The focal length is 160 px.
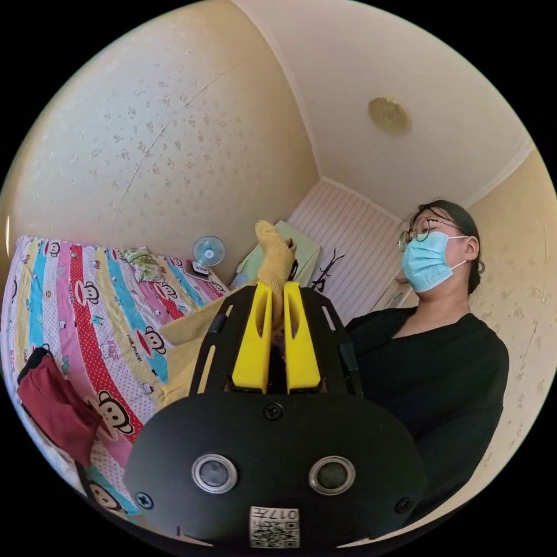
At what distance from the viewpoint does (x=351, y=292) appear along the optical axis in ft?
7.325

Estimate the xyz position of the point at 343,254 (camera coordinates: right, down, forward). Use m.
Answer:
(0.917, -0.428, 2.266)

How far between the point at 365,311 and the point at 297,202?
77.33 inches

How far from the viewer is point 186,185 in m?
1.018

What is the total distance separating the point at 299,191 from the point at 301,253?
992 mm

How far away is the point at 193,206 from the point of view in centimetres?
119.6

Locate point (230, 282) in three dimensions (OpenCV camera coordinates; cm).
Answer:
(-74.3, -2.3, 238.7)

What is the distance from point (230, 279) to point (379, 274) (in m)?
2.196

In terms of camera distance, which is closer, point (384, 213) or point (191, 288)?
point (191, 288)

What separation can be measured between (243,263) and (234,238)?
0.477 metres

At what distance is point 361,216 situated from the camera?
2.207 m

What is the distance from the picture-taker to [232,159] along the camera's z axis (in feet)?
3.785

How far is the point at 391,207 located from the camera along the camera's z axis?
193.9 centimetres

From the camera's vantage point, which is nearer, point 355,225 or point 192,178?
point 192,178

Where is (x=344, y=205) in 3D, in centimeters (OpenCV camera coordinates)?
(100.3, -123.0, 228.3)

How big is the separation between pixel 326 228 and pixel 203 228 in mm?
1736

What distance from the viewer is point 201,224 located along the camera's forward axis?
140.0 centimetres

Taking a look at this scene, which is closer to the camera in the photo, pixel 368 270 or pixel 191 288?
pixel 191 288

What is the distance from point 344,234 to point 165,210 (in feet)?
7.363

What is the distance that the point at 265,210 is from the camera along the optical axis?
6.588 feet

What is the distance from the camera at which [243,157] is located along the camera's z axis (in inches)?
47.92
